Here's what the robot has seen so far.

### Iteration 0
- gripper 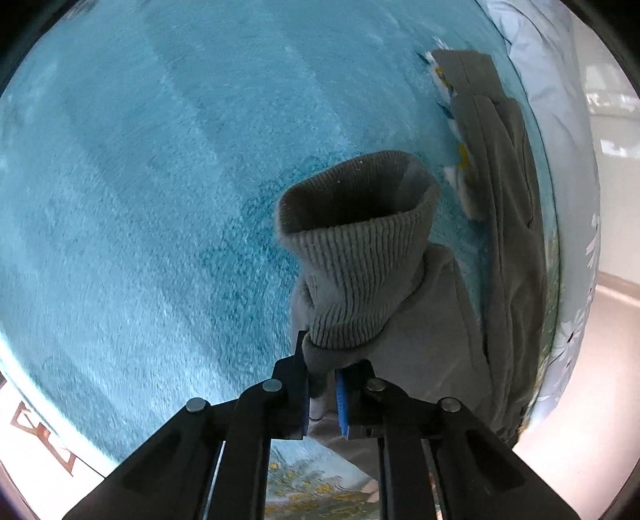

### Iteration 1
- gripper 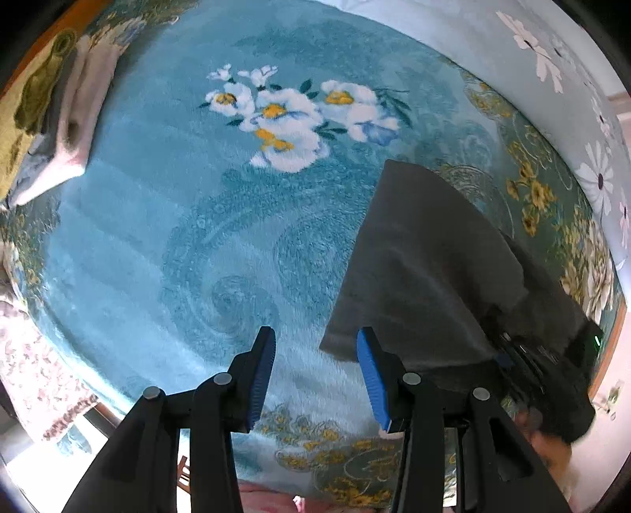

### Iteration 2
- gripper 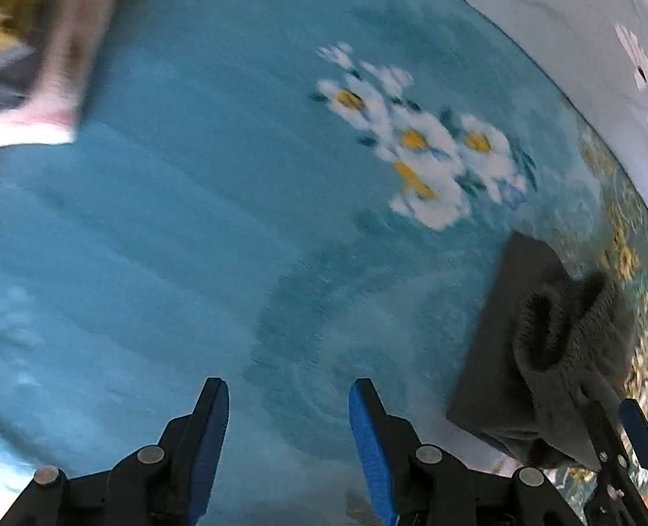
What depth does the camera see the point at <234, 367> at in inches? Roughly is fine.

10 in.

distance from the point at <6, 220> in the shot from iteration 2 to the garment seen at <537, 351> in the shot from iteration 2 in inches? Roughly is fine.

18 in.

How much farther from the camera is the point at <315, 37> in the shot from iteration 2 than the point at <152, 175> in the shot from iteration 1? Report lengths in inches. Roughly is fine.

2 in.

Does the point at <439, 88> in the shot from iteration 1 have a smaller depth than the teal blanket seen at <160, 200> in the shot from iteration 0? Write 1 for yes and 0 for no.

0

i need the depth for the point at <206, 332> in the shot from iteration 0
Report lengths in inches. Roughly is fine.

4 in.

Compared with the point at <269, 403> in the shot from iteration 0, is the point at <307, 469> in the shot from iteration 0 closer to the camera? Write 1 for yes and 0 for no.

0

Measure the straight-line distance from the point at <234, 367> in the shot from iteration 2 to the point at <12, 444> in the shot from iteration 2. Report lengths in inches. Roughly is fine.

9 in.

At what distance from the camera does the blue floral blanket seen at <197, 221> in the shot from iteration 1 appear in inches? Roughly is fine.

9 in.

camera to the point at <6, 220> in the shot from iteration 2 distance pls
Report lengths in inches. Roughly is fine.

8 in.

